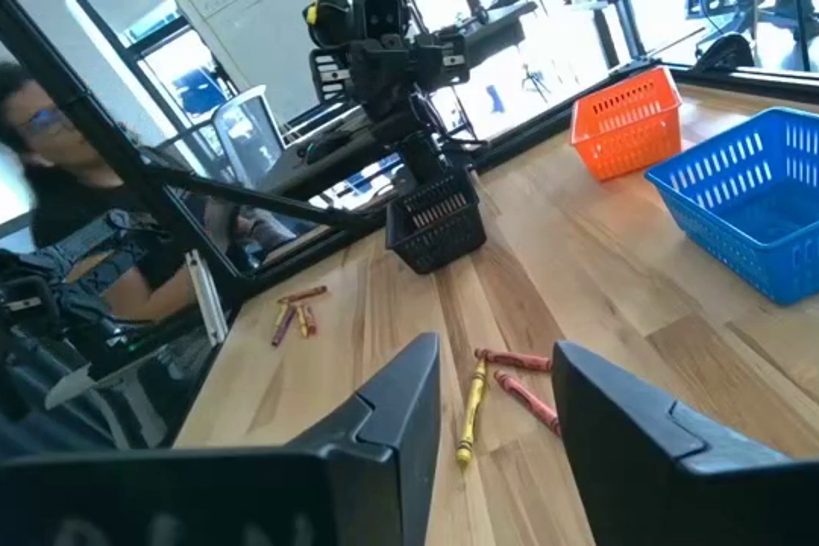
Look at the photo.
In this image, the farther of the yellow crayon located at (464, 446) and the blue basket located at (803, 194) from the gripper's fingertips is the blue basket.
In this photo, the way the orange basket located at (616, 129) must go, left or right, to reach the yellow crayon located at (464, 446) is left.
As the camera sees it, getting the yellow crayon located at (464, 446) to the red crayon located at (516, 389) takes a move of 1.4 inches right, 1.3 inches up and 0.8 inches forward.
